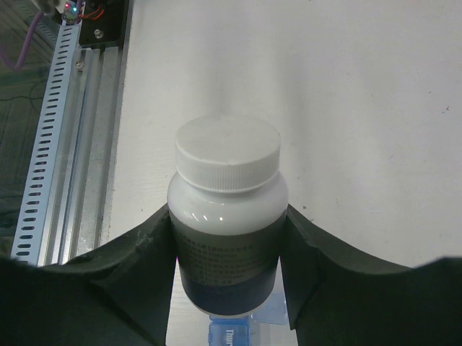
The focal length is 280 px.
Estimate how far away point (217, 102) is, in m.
0.369
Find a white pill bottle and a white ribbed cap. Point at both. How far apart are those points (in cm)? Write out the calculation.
White pill bottle: pixel (228, 198), depth ≈ 9.7 cm
White ribbed cap: pixel (227, 154), depth ≈ 9.4 cm
Gap across the image ≈ 1.5 cm
Depth gap = 9.7 - 9.4 = 0.3 cm
Distance = √(gap across the image² + depth gap²) = √(1.5² + 0.3²) = 1.5 cm
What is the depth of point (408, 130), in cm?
32.6
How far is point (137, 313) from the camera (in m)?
0.079
